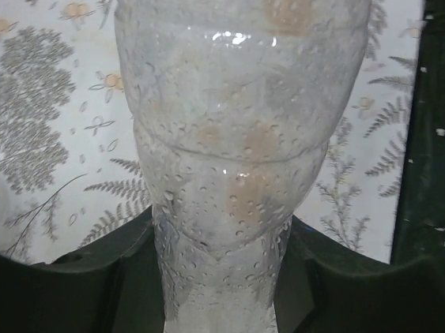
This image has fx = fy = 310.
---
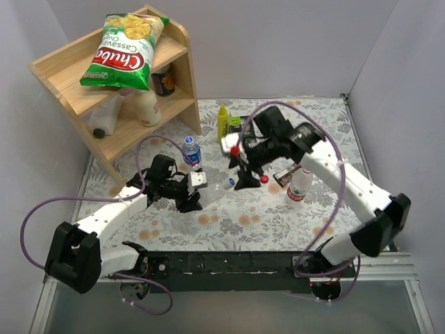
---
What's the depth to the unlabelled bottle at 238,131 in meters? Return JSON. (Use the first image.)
{"estimate_m": 0.064}
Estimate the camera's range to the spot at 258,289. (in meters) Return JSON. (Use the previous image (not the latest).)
{"estimate_m": 0.097}
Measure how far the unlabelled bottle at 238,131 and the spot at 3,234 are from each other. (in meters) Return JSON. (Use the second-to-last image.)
{"estimate_m": 0.225}
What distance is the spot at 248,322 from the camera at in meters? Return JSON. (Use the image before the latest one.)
{"estimate_m": 0.107}
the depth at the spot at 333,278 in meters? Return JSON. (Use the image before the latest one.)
{"estimate_m": 0.061}
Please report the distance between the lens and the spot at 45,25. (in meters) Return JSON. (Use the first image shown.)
{"estimate_m": 0.226}
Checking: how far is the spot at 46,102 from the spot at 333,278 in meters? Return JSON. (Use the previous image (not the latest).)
{"estimate_m": 0.231}
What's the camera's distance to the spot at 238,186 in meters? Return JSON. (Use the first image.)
{"estimate_m": 0.071}
